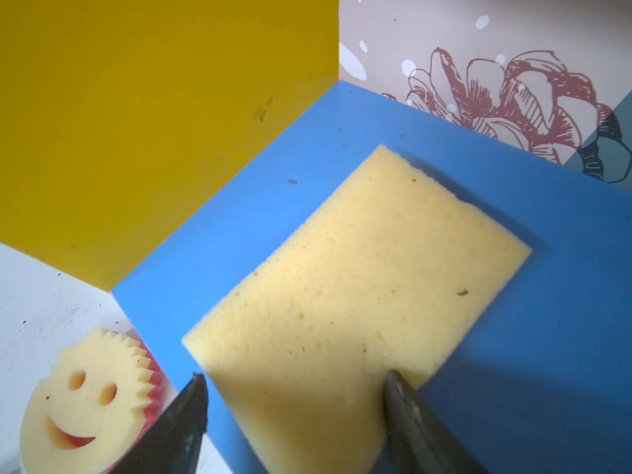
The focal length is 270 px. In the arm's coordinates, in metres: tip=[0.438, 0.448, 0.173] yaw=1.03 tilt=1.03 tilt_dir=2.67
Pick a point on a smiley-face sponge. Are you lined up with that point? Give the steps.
Smiley-face sponge: pixel (83, 423)
Spot straight below the gripper: (294, 385)
Offset right in the picture ≈ -0.182 m
Offset up in the picture ≈ -0.015 m
Picture right, in the arm's axes = (cos(yaw), sin(yaw)) = (cos(1.03), sin(1.03)) = (0.515, 0.857)
Picture up, in the arm's axes = (-sin(yaw), cos(yaw)) = (-0.857, 0.515)
Move = offset right · picture right + offset up · picture up = -0.182 · (0.515, 0.857) + (-0.015) · (-0.857, 0.515) = (-0.081, -0.164) m
New position = tip + move = (0.438, 0.448) + (-0.081, -0.164) = (0.357, 0.284) m
Distance to move = √((-0.081)² + (-0.164)²) = 0.183 m
Lined up (within 0.02 m)? 0.183 ≥ 0.02, so no
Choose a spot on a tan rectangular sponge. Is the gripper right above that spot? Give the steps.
Tan rectangular sponge: pixel (370, 295)
Spot straight below the gripper: (294, 385)
Offset right in the picture ≈ 0.031 m
Offset up in the picture ≈ 0.029 m
Picture right, in the arm's axes = (cos(yaw), sin(yaw)) = (cos(1.03), sin(1.03)) = (0.515, 0.857)
Picture up, in the arm's axes = (-sin(yaw), cos(yaw)) = (-0.857, 0.515)
Move = offset right · picture right + offset up · picture up = 0.031 · (0.515, 0.857) + 0.029 · (-0.857, 0.515) = (-0.009, 0.042) m
New position = tip + move = (0.438, 0.448) + (-0.009, 0.042) = (0.429, 0.490) m
Distance to move = √((-0.009)² + 0.042²) = 0.043 m
Lined up (within 0.02 m)? 0.043 ≥ 0.02, so no
